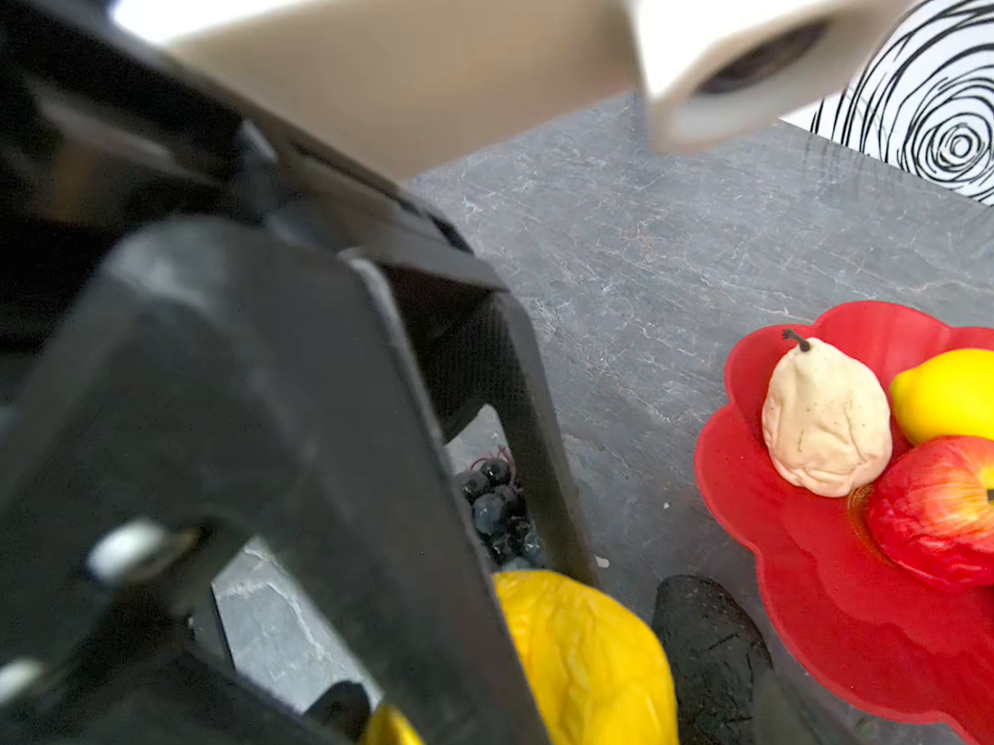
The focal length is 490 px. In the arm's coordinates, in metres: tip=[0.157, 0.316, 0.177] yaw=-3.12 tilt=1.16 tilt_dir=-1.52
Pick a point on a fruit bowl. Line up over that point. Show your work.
Fruit bowl: pixel (862, 638)
Where the gripper would land: (556, 700)
Error right in the image ≈ 0.138 m
Error up in the image ≈ 0.054 m
Image right, in the arm's axes = (cos(yaw), sin(yaw)) = (cos(-3.12), sin(-3.12)) = (-1.000, -0.022)
Image up, in the arm's axes = (-sin(yaw), cos(yaw)) = (0.022, -1.000)
Move = error right · image right + error up · image up = 0.138 · (-1.000, -0.022) + 0.054 · (0.022, -1.000) = (-0.137, -0.057) m
New position = tip + move = (0.157, 0.316) + (-0.137, -0.057) = (0.020, 0.259) m
Distance to move = √((-0.137)² + (-0.057)²) = 0.148 m
Lined up before moving (within 0.02 m)? 0.148 ≥ 0.02, so no
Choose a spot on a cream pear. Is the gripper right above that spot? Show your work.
Cream pear: pixel (823, 418)
Where the gripper would land: (556, 700)
Error right in the image ≈ 0.133 m
Error up in the image ≈ 0.143 m
Image right, in the arm's axes = (cos(yaw), sin(yaw)) = (cos(-3.12), sin(-3.12)) = (-1.000, -0.022)
Image up, in the arm's axes = (-sin(yaw), cos(yaw)) = (0.022, -1.000)
Move = error right · image right + error up · image up = 0.133 · (-1.000, -0.022) + 0.143 · (0.022, -1.000) = (-0.130, -0.146) m
New position = tip + move = (0.157, 0.316) + (-0.130, -0.146) = (0.027, 0.170) m
Distance to move = √((-0.130)² + (-0.146)²) = 0.195 m
Lined up (within 0.02 m)? 0.195 ≥ 0.02, so no
